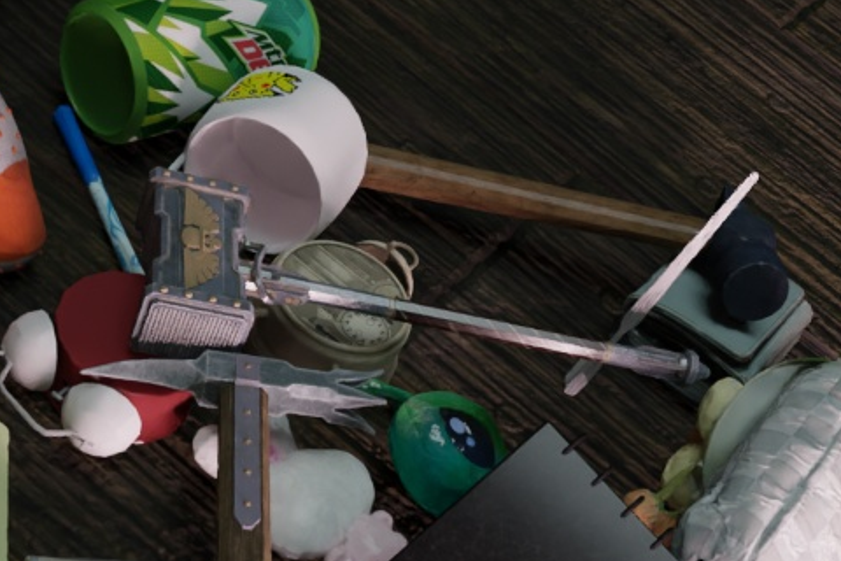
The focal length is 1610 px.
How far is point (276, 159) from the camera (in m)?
0.895
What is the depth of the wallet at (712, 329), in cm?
102.3
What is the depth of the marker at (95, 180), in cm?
91.3
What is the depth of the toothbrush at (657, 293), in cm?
90.5
